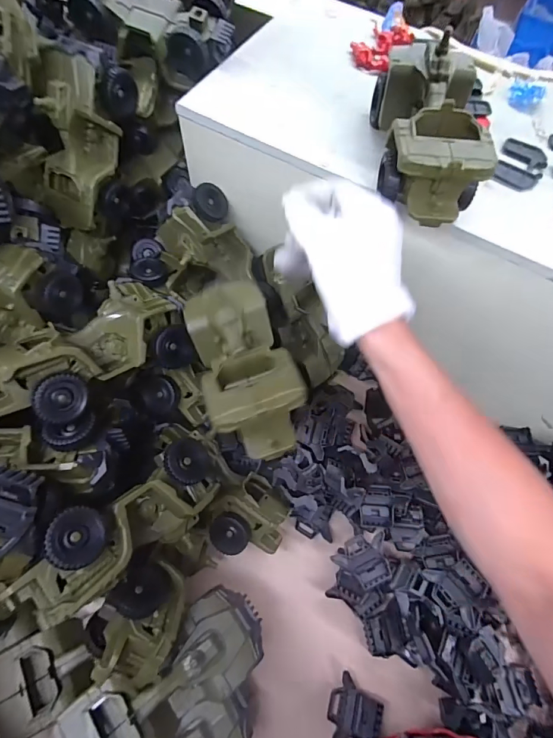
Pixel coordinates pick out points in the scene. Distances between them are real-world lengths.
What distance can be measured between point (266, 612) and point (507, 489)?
1.145ft

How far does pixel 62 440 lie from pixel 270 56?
0.479m

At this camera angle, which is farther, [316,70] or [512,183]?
[316,70]

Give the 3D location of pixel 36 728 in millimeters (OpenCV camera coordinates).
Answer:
(-224, 334, 368)

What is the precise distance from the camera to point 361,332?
267 millimetres

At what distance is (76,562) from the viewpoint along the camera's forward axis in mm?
293

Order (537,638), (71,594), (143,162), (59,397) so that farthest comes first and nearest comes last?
(143,162) → (59,397) → (71,594) → (537,638)

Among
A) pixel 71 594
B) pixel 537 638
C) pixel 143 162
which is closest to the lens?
pixel 537 638

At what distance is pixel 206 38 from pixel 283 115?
0.119 meters

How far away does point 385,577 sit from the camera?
17.45 inches

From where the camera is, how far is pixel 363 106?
435 millimetres

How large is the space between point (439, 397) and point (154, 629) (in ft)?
1.004

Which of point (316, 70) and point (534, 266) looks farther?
point (316, 70)

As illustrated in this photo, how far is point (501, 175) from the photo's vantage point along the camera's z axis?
400mm

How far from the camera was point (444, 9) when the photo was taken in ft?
5.213

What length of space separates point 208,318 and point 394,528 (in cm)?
34.4

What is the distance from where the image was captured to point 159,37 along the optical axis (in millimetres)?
437

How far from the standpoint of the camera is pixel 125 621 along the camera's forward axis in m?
0.337

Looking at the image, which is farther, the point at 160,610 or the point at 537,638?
the point at 160,610

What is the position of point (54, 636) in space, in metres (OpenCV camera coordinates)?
(-0.226, 0.272, 0.401)

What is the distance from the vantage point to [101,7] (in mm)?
429

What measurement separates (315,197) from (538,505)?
25.9cm

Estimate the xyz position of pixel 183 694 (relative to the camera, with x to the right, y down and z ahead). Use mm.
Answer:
(-88, 309, 375)
